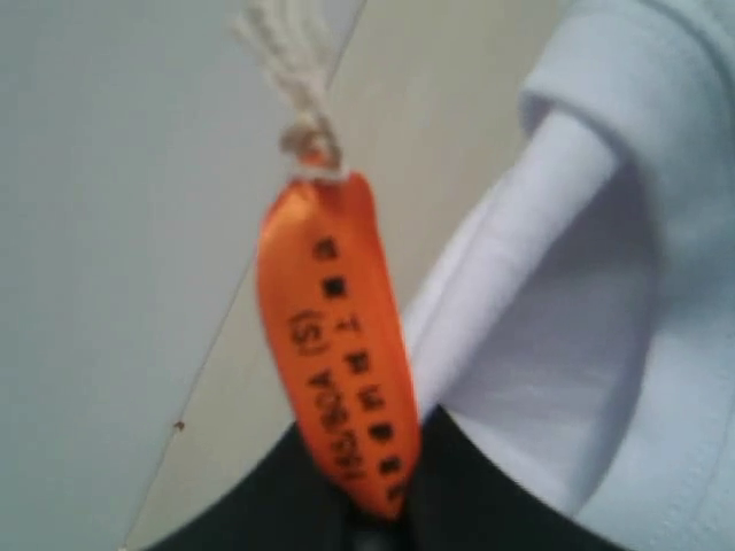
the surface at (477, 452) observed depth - 8 centimeters
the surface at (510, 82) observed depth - 22 centimeters
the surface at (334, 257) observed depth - 6 centimeters
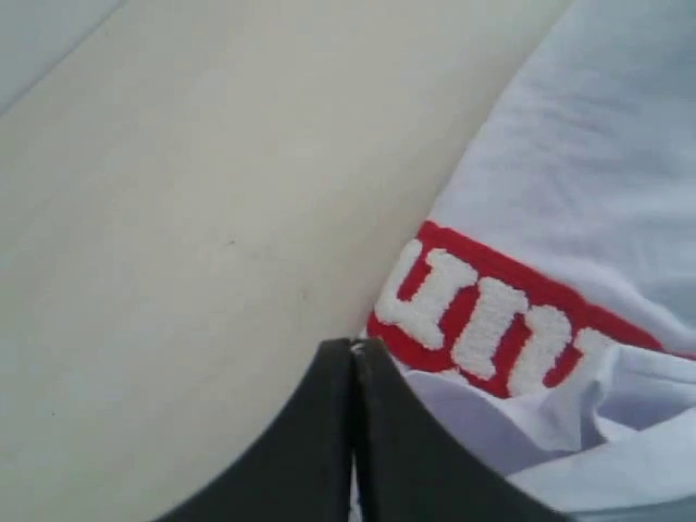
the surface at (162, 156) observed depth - 36 centimeters
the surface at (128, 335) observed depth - 33 centimeters
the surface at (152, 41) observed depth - 39 centimeters
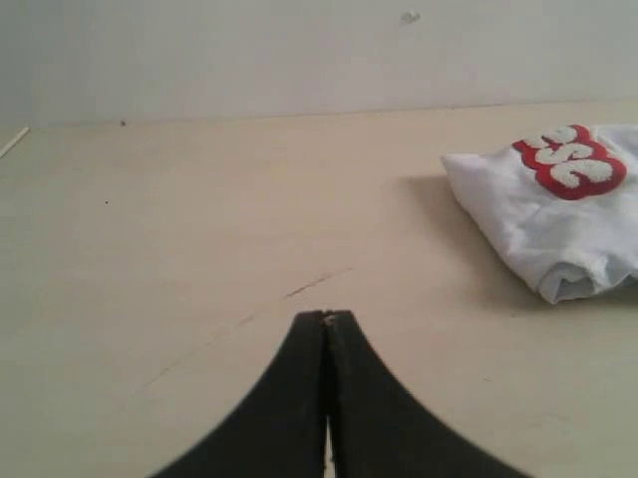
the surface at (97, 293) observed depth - 39 centimeters
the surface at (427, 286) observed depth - 39 centimeters
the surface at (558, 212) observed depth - 40 centimeters
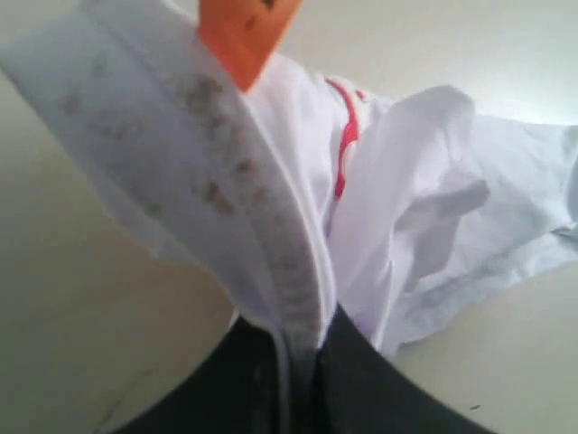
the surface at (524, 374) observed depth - 42 centimeters
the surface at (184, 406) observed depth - 6 centimeters
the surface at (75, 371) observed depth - 23 centimeters
